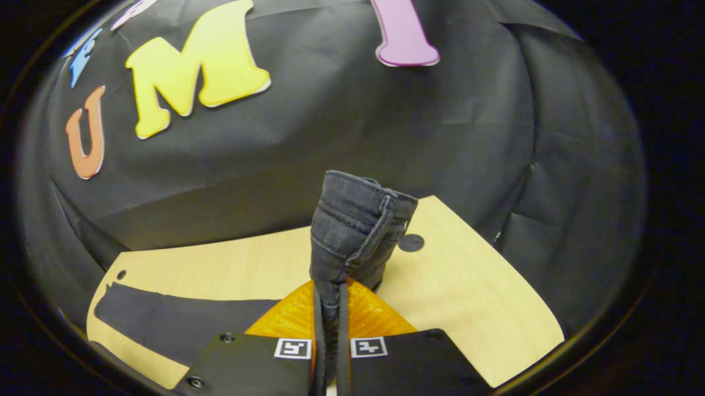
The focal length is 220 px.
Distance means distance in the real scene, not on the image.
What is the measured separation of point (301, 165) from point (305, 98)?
0.148 m

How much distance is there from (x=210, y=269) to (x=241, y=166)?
28.3cm

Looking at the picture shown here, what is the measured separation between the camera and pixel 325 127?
370mm

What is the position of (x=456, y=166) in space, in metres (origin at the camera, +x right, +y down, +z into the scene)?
(0.272, -0.091, 0.499)

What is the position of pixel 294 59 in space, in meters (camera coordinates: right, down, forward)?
(-0.093, -0.276, 0.284)

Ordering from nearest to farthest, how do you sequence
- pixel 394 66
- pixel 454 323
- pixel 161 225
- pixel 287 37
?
pixel 454 323 < pixel 287 37 < pixel 394 66 < pixel 161 225

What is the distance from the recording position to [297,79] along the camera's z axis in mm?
306

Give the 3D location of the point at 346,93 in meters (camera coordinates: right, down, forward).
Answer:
(-0.006, -0.217, 0.343)

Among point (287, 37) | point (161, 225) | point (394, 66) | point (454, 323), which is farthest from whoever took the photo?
point (161, 225)

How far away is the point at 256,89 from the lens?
298mm

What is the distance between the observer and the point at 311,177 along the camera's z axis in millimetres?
423

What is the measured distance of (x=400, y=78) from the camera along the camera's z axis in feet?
1.135

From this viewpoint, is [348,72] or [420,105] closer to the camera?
[348,72]

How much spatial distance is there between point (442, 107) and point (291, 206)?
42.4 centimetres

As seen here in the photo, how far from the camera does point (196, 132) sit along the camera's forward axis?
307mm

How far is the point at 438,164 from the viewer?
480 millimetres

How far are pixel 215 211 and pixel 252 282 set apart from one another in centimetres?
20.9

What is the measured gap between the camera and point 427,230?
1.321ft

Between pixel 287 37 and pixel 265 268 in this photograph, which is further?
pixel 265 268

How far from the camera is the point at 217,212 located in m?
0.417

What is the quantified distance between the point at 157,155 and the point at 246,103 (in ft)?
0.813

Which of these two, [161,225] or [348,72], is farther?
[161,225]

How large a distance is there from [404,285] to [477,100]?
49.6 centimetres
